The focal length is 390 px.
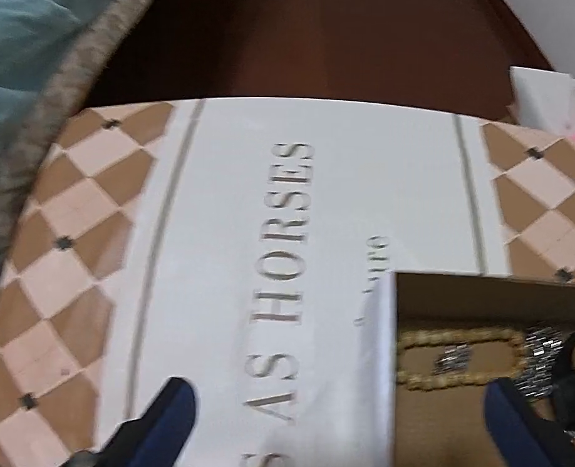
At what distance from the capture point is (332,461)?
190mm

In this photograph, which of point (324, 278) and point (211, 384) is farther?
point (324, 278)

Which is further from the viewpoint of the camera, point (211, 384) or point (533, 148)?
point (533, 148)

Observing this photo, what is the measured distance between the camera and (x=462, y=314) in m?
0.21

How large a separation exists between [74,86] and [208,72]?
68.4 centimetres

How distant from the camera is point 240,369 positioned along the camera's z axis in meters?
0.22

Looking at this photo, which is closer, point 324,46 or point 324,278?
point 324,278

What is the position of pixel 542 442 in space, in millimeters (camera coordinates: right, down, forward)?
(60, 49, 66)

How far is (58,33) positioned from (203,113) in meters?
0.24

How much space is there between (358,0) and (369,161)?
50.30 inches

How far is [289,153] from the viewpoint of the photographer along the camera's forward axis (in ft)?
0.97

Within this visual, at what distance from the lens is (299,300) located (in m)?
0.24

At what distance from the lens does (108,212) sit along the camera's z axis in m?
0.28

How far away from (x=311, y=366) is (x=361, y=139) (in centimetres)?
18.1

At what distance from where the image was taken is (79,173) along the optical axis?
0.972 feet

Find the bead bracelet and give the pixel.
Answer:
(453, 382)

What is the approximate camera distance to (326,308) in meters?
0.23

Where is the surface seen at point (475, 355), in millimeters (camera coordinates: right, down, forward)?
(118, 76, 212)
